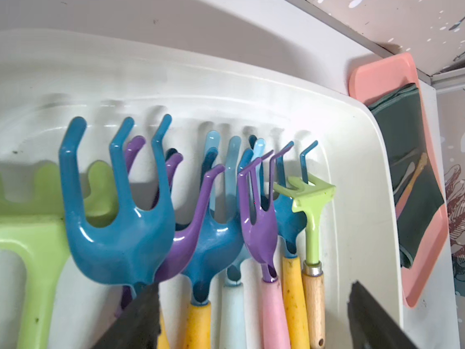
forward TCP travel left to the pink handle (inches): 3.0
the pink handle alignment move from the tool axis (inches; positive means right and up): 0.8, -6.9
